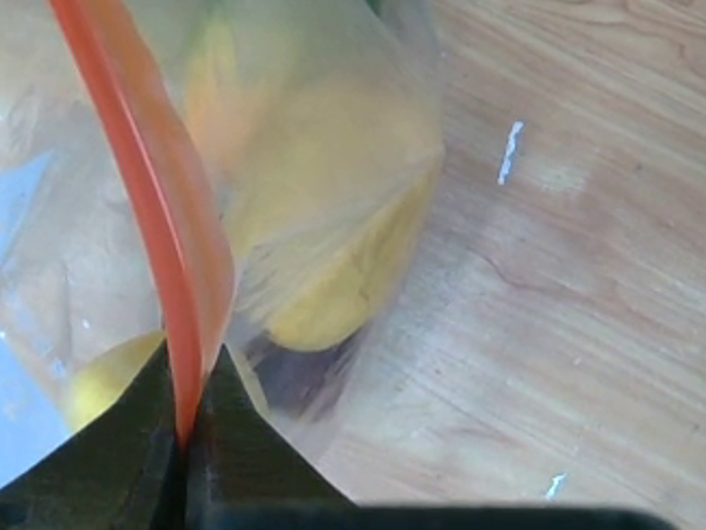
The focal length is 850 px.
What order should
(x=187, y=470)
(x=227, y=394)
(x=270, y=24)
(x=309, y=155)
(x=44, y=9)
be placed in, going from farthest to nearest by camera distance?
(x=44, y=9)
(x=270, y=24)
(x=309, y=155)
(x=227, y=394)
(x=187, y=470)

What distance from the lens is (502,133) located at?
0.355 meters

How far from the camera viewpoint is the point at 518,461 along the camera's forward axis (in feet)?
1.229

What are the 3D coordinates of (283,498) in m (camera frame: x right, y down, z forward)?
(-0.007, 0.022, 0.081)

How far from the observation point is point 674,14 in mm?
349

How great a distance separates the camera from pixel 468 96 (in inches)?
13.87

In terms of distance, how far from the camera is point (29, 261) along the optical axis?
35.6 centimetres

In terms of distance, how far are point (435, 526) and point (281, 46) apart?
0.291 metres

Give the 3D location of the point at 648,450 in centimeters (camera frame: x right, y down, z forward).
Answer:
(12.2, 7.8, 37.4)

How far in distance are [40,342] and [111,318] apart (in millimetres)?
35

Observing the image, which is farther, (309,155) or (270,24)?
(270,24)

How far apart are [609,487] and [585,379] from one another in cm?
4.9

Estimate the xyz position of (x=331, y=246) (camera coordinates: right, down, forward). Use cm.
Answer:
(-0.8, -0.6, 28.5)

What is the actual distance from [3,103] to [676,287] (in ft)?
0.962

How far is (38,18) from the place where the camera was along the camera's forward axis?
34.4 centimetres

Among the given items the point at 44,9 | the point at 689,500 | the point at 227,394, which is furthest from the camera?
the point at 689,500

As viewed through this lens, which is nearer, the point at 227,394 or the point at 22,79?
the point at 227,394

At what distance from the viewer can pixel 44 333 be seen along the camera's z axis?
0.361 metres

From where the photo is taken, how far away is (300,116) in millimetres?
294

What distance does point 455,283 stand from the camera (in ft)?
1.192

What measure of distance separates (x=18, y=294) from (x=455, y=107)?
204mm

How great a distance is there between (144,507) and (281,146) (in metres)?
0.220

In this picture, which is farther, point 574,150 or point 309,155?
point 574,150
